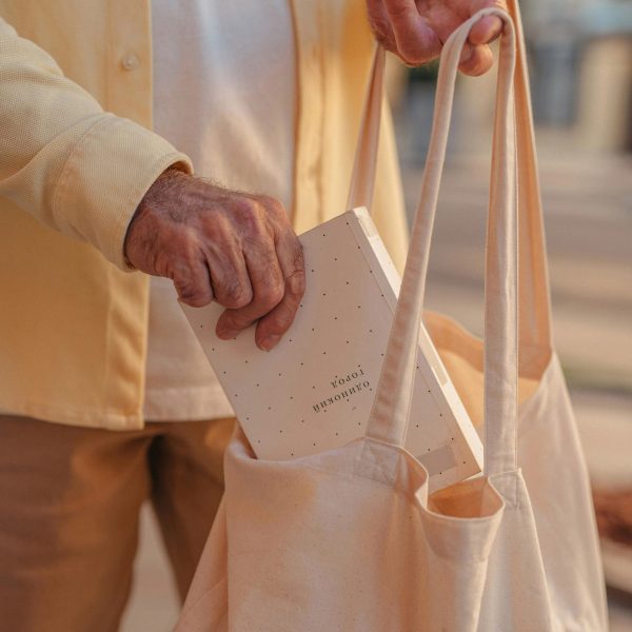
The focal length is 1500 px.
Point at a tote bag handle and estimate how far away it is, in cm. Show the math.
Position in the image: (496, 268)
Edge pixels: (487, 8), (487, 473)
Apparent span = 473 - 8 = 465 px
Real span: about 29.0 cm
Distance = focal length * real span / apparent span = 1500 * 29.0 / 465 = 93.5 cm
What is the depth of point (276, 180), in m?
1.18
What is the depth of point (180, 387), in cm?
117.3
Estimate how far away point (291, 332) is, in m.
1.01
